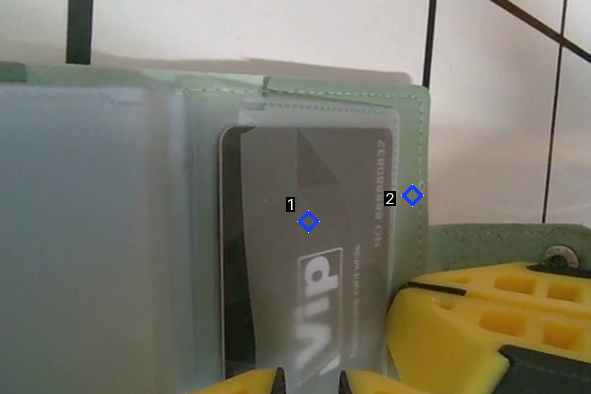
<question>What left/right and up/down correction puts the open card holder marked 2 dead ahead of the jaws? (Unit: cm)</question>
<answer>2.8 cm right and 1.3 cm up</answer>
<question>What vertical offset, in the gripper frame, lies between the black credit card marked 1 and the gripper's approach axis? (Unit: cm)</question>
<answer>2.0 cm up</answer>
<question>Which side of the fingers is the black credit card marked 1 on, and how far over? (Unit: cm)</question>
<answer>0.1 cm left</answer>
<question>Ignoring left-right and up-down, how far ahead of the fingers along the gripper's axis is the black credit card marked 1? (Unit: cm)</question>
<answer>About 3.0 cm</answer>
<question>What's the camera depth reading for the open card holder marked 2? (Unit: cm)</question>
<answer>About 14.1 cm</answer>
